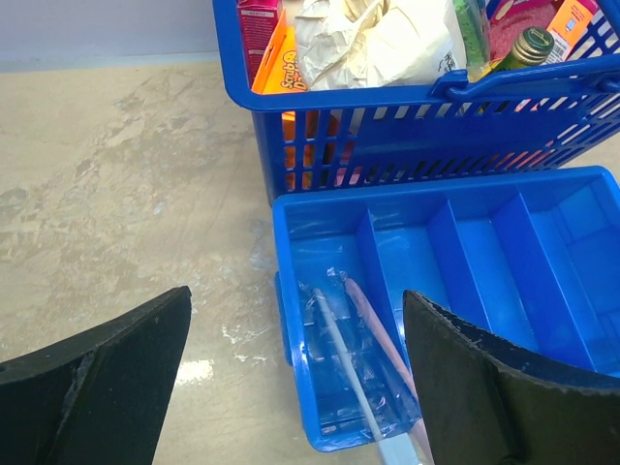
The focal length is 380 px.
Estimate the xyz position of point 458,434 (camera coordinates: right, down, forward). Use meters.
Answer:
(0.035, 0.048, 0.091)

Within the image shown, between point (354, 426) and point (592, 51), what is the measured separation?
0.42 meters

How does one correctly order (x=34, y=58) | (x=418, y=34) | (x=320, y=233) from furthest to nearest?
1. (x=34, y=58)
2. (x=320, y=233)
3. (x=418, y=34)

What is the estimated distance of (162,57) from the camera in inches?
18.90

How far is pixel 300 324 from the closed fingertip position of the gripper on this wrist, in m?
0.14

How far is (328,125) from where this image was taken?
0.897 feet

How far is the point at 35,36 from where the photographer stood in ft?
1.45

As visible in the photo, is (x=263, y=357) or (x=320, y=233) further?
(x=320, y=233)

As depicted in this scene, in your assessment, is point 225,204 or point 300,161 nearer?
point 300,161

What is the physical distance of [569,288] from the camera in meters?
0.41

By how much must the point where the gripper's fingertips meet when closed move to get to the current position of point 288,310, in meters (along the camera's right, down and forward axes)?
(-0.013, 0.033, 0.142)

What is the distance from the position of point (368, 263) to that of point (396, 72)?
18.8 cm

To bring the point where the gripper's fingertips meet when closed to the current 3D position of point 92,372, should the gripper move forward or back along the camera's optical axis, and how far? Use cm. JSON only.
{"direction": "back", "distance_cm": 6.7}

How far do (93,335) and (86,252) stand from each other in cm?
32.4

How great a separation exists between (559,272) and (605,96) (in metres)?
0.21

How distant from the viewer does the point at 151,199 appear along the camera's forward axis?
0.40 metres

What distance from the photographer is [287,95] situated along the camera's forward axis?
226 mm

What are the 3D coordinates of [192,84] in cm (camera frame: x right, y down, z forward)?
(-15.5, -18.8, 46.8)

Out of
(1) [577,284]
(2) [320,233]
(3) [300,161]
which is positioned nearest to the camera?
(3) [300,161]

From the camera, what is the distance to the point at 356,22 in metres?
0.24

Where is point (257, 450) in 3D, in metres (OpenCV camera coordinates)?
(-0.051, 0.184, 0.321)

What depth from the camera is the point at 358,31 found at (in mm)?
237

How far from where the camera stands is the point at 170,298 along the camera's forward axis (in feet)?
0.42

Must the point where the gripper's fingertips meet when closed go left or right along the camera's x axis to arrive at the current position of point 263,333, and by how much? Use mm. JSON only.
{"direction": "left", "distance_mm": 42}

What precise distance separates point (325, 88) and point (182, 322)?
0.18 meters

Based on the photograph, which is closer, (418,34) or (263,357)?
(418,34)

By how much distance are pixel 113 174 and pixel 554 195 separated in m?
0.48
